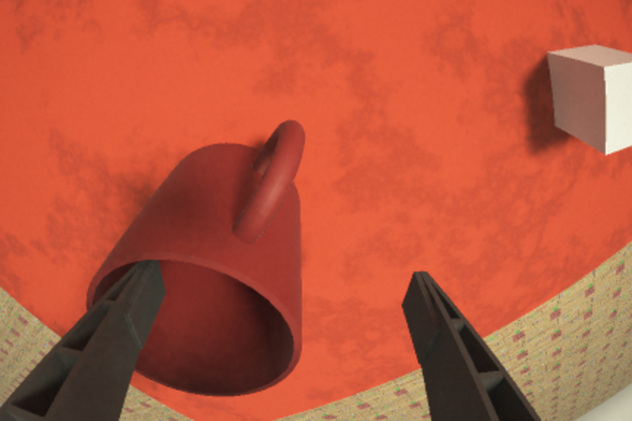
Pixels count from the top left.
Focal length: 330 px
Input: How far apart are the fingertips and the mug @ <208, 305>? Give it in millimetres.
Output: 98
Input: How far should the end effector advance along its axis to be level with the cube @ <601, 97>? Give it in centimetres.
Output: 5.1
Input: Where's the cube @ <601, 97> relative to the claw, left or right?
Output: right
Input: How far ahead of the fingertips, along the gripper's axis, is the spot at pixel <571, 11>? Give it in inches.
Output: 3.9
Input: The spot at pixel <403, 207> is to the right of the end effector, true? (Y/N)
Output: Y.
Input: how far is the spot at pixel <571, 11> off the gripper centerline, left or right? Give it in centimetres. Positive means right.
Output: 17.6
